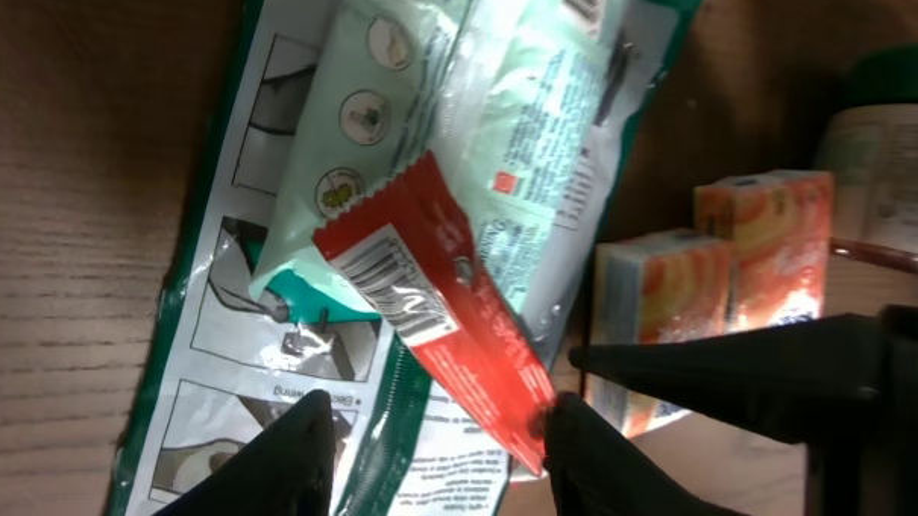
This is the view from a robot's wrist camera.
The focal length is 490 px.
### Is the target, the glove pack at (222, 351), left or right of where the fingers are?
left

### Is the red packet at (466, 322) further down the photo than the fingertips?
no

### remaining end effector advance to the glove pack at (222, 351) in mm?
36 millimetres

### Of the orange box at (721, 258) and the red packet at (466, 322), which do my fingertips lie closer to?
the red packet

